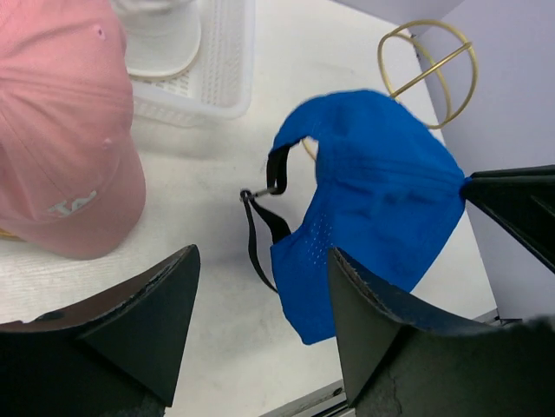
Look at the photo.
[INFO] lateral correction for the white hat at 162,28: left
[INFO] gripper lateral delta to the white basket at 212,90: left: 8.2 cm
[INFO] lateral move to align with the pink cap: left: 12.0 cm
[INFO] forward distance from the fingertips along the tool axis to the pink cap: 6.3 cm
